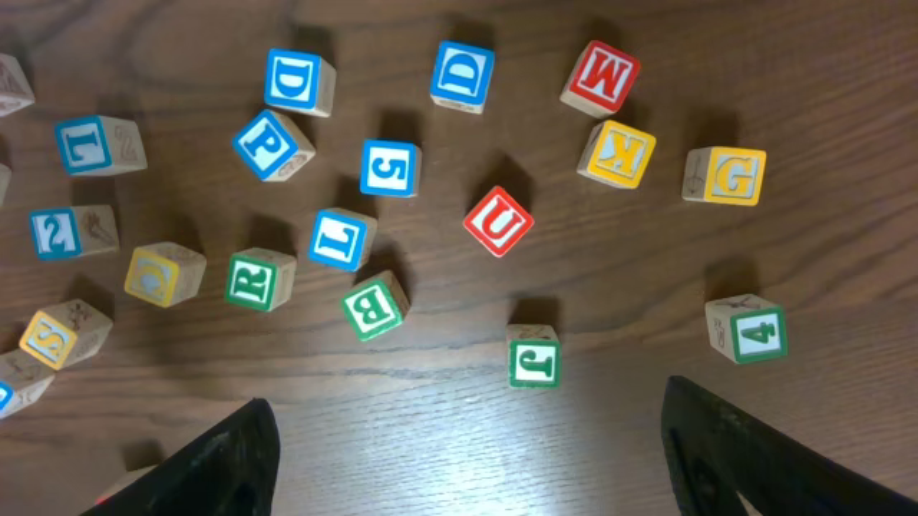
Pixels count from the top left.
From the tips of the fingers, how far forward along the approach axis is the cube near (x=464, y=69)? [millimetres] The cube near (x=464, y=69): 201 mm.
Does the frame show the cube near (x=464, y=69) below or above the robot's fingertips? In the frame, the cube near (x=464, y=69) is above the robot's fingertips.
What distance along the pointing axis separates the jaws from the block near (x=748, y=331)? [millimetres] 154 mm from the fingertips.
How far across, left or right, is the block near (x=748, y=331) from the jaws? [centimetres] It comes to 17 cm right.
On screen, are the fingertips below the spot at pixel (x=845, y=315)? Yes.
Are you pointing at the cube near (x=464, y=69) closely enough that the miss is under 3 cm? No
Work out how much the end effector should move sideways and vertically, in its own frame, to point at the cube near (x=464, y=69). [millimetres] It's 4 mm right and 58 mm up.
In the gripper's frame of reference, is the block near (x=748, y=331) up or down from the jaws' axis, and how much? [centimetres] The gripper should go 8 cm down.
